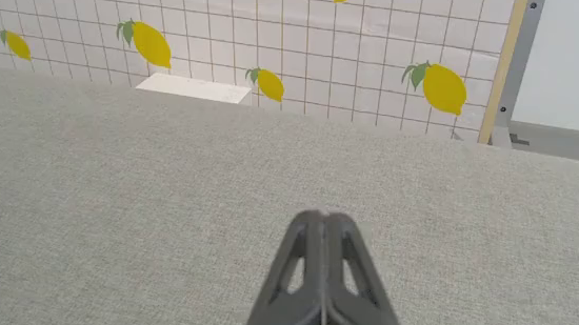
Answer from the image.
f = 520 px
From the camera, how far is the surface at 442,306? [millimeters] Roughly 285 millimeters.
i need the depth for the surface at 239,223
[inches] Roughly 13 inches.
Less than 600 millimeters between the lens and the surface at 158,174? Yes.
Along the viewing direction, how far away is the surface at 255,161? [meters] Roughly 0.41 meters.
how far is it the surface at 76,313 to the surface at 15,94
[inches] Roughly 12 inches.
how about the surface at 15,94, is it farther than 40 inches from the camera No.
